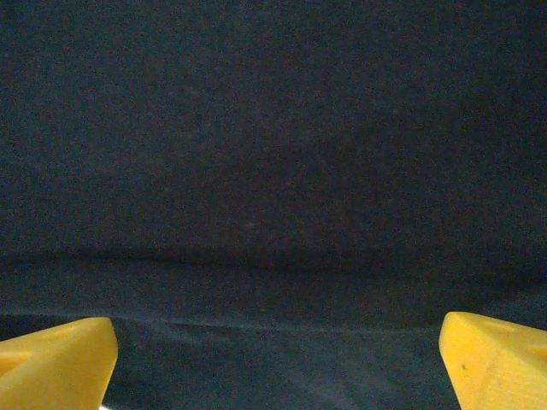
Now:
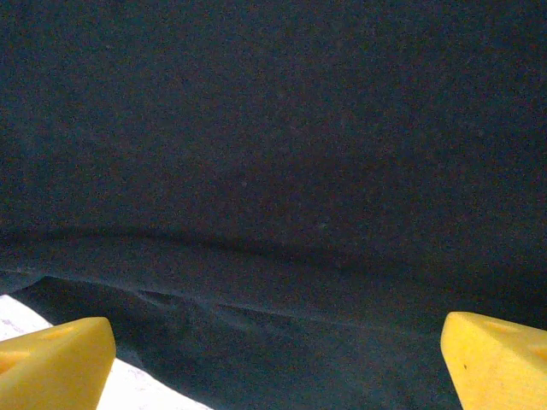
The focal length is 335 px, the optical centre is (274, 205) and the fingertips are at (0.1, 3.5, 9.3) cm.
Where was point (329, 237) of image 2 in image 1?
[257, 236]
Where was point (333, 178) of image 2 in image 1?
[254, 174]
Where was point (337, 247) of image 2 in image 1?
[265, 246]
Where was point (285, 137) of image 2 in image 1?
[203, 134]
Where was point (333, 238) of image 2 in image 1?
[261, 237]
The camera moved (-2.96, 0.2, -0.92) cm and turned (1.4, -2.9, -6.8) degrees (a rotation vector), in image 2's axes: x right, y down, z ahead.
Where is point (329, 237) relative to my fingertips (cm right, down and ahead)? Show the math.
In image 1: (257, 236)
Lens distortion: small
Without the rotation = (257, 236) rotated by (-1.4, 2.9, 6.8) degrees = (270, 243)
Shift in x = 270 − 329 = -59 px
Pixels from centre = 270 − 274 = -4 px
Depth = (focal length × move right − pixels from centre × move ahead) / shift = (335 × (-2.96) − (-4) × (-0.92)) / (-59) = (-991.6 − 3.68) / (-59) = -995.28 / (-59) = 16.9 cm
Right of the camera = (x − centre x) × depth / focal length = (329 − 274) × 16.9 / 335 = 2.8 cm
Down from the camera = (y − centre y) × depth / focal length = (237 − 205) × 16.9 / 335 = 1.6 cm
Offset = (right, down, depth) − fingertips = (2.8, 1.6, 16.9) − (0.1, 3.5, 9.3) = (2.7, -1.9, 7.6) cm
Would the fingertips close on that exact spot? no
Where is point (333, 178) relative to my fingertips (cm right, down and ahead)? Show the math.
In image 1: (254, 174)
Lens distortion: small
Without the rotation = (254, 174) rotated by (-1.4, 2.9, 6.8) degrees = (274, 181)
Shift in x = 274 − 333 = -59 px
Pixels from centre = 274 − 274 = 0 px
Depth = (focal length × move right − pixels from centre × move ahead) / shift = (335 × (-2.96) − 0 × (-0.92)) / (-59) = (-991.6 − 0) / (-59) = -991.6 / (-59) = 16.8 cm
Right of the camera = (x − centre x) × depth / focal length = (333 − 274) × 16.8 / 335 = 3.0 cm
Down from the camera = (y − centre y) × depth / focal length = (178 − 205) × 16.8 / 335 = -1.4 cm
Offset = (right, down, depth) − fingertips = (3.0, -1.4, 16.8) − (0.1, 3.5, 9.3) = (2.9, -4.9, 7.5) cm
Would the fingertips close on that exact spot? no
